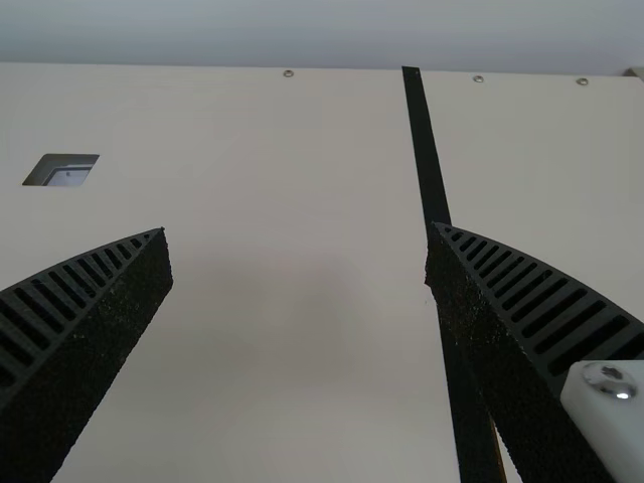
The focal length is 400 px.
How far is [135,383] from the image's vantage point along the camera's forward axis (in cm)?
27.5

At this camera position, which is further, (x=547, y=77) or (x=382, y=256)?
(x=547, y=77)

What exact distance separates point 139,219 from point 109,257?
295 mm

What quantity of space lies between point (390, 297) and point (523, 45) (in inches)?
17.85

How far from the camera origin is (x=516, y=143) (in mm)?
439

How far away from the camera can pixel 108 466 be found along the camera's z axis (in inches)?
9.60

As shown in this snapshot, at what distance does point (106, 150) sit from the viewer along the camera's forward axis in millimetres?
435

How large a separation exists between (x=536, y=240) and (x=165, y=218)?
1.122ft

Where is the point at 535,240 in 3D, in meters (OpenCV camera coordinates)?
(0.192, 0.000, 0.354)

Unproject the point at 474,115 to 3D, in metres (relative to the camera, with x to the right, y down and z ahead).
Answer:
(0.181, -0.151, 0.471)

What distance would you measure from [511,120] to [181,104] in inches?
15.81

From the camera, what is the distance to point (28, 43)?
0.584 meters

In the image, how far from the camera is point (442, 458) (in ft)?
0.802

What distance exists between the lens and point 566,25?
525 millimetres

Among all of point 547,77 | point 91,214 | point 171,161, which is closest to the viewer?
point 91,214

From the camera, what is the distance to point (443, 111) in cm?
47.6

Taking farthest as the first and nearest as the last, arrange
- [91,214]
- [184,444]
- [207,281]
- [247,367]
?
1. [91,214]
2. [207,281]
3. [247,367]
4. [184,444]

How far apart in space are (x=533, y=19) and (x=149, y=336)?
0.598m

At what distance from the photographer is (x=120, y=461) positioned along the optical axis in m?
0.245

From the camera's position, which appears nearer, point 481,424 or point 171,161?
point 481,424

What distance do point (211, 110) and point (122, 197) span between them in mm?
161

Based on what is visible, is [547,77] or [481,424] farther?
[547,77]

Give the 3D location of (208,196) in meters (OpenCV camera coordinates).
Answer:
(-0.112, -0.044, 0.389)
